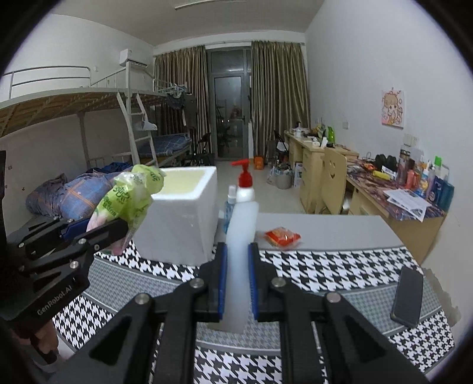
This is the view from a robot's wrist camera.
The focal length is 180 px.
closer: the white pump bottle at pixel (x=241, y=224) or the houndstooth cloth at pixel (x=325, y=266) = white pump bottle
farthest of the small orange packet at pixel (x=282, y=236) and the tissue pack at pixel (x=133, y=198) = small orange packet
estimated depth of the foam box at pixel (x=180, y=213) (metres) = 0.297
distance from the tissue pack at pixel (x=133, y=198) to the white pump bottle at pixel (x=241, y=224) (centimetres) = 9.1
